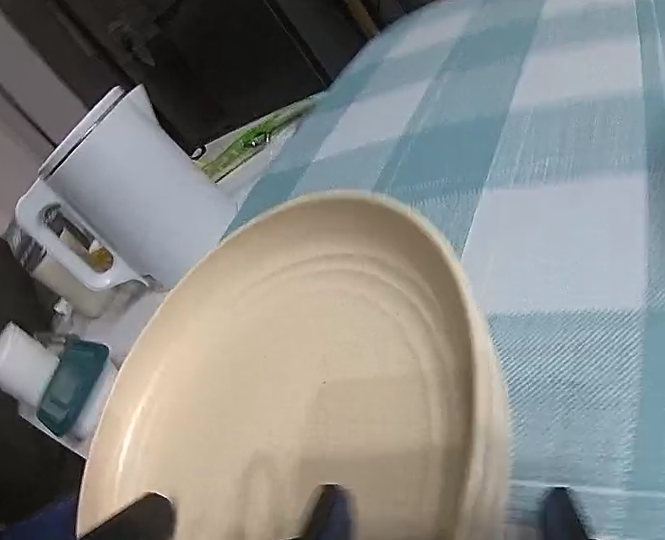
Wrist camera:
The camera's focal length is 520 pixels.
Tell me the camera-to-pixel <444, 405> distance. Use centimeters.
13.6 centimetres
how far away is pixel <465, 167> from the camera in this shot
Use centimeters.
26.1 centimetres
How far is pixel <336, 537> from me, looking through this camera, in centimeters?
9.3 centimetres
